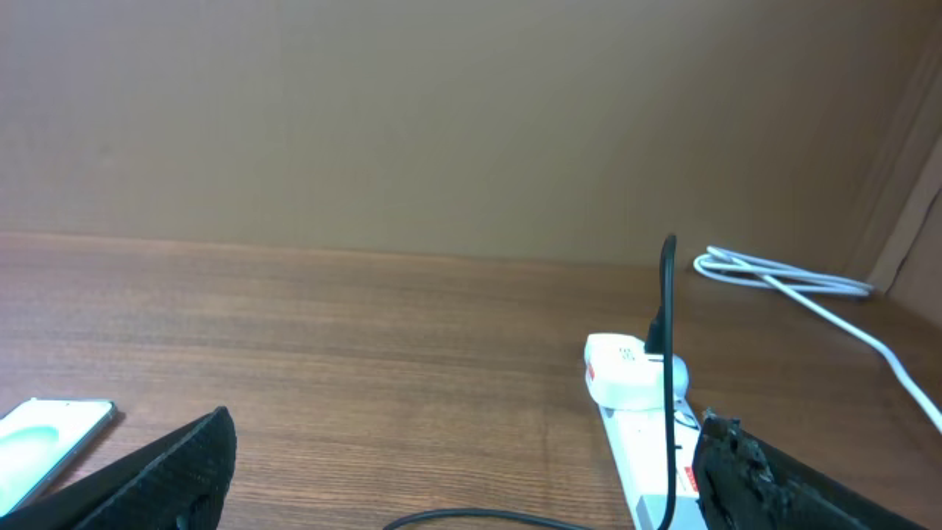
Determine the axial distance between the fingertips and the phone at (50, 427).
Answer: 6.9 inches
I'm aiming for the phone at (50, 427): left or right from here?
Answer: Left
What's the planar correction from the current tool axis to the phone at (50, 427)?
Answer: 11.3 inches to the left, then 6.5 inches down
